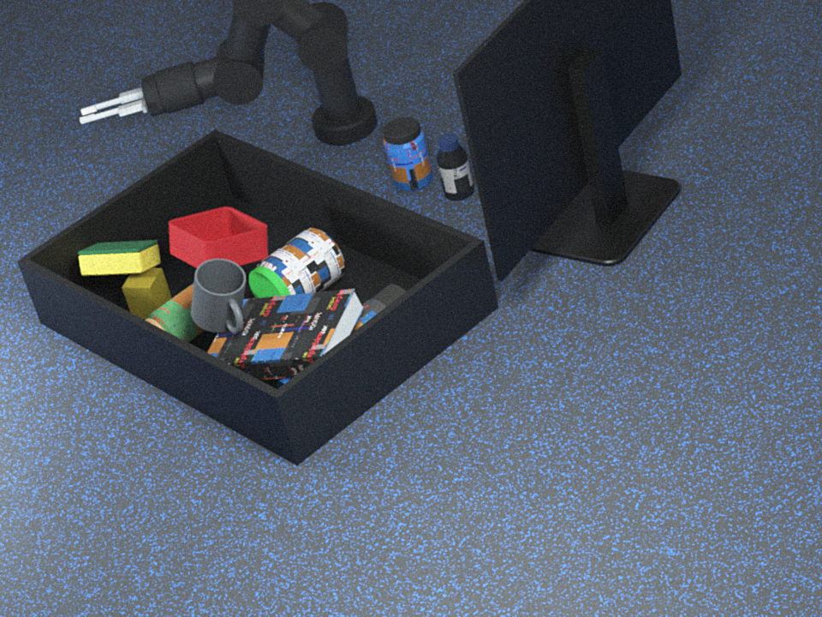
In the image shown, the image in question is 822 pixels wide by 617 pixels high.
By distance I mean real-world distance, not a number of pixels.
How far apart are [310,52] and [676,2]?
2.214ft

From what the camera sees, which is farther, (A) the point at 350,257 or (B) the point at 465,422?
(A) the point at 350,257

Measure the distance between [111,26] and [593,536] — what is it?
1.762 meters

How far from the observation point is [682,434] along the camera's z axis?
2758 mm

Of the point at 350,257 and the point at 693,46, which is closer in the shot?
the point at 350,257

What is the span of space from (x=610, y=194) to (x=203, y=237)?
1.996 feet

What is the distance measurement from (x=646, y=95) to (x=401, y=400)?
64.6 cm

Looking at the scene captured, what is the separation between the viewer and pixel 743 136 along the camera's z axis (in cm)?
327.9

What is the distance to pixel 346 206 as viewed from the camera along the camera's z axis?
3.185 metres

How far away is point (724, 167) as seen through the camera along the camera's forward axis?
3.222 m

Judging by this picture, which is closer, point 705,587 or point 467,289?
point 705,587

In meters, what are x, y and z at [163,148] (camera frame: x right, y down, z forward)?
(-0.418, -0.270, 3.599)

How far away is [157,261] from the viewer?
320.8 centimetres

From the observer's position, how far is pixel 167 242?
336.1 centimetres

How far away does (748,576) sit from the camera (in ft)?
8.313

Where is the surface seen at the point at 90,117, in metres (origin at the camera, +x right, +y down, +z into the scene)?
(-0.525, -0.312, 3.484)

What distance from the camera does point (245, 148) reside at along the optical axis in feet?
10.866
